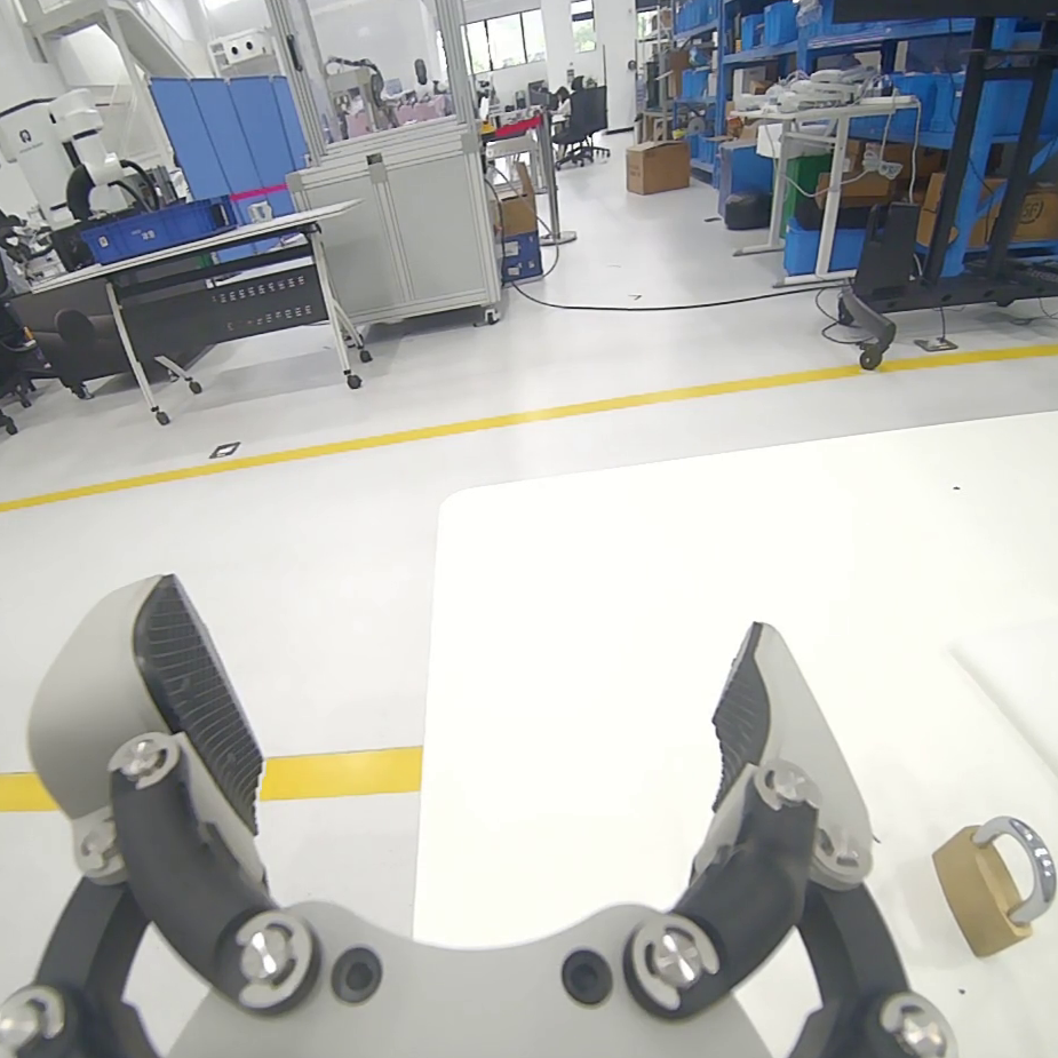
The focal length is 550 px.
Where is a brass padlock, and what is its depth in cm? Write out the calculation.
Position in the image: (995, 919)
Edge pixels: (972, 826), (1027, 936)
Size in the image = √((1027 - 972)² + (936 - 826)²) = 123 px
Real size ≈ 4.4 cm
Distance from the camera = focal length · real size / size in the image = 550 · 4.4 / 123 = 19.7 cm
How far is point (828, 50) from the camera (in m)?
2.69
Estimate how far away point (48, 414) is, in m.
3.17
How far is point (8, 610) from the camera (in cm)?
176.9
